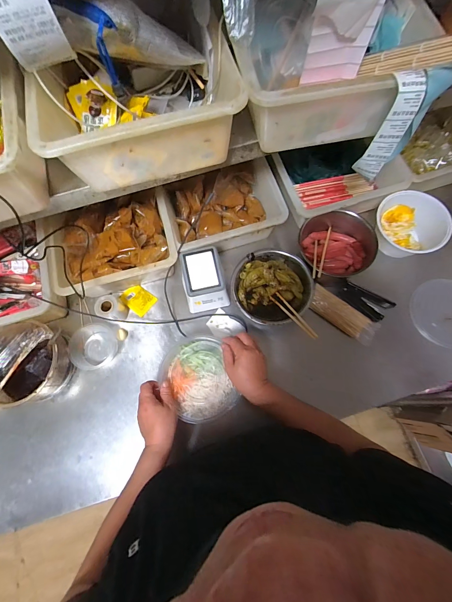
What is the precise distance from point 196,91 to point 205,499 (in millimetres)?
765

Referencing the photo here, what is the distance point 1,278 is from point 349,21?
2.808ft

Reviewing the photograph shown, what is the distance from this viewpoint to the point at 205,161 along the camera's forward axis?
449 mm

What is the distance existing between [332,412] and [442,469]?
2.435 ft

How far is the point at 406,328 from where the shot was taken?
3.191 ft

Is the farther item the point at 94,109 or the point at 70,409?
the point at 70,409

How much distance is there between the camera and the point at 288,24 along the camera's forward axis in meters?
0.443

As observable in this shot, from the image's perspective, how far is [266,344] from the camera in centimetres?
68.1

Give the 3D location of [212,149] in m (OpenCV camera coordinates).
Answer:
(-0.020, -0.230, 0.426)

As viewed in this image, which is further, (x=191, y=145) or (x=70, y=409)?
(x=70, y=409)

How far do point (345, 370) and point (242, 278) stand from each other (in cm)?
32.3

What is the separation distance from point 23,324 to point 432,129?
43.40 inches

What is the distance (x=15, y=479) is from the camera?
0.591 metres

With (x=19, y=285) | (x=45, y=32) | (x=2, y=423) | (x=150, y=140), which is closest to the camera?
(x=45, y=32)

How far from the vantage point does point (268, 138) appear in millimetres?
437

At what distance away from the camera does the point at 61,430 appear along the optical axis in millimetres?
622

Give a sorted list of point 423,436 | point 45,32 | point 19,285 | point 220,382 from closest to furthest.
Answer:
point 45,32 → point 220,382 → point 19,285 → point 423,436

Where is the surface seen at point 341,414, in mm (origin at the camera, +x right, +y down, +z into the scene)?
(279, 274, 677)

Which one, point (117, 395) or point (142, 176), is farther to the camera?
point (117, 395)

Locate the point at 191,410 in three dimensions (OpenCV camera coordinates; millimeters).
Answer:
(-68, 216, 553)

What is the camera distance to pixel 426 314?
0.853 m

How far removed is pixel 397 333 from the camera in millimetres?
1026

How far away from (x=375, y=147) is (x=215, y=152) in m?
0.238
